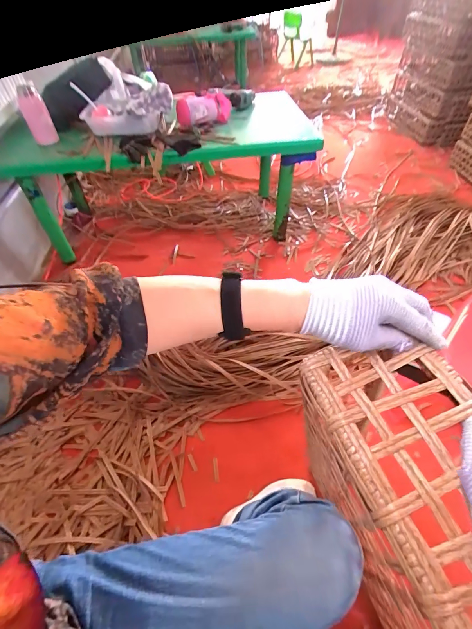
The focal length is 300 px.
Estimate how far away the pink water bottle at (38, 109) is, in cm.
113.6
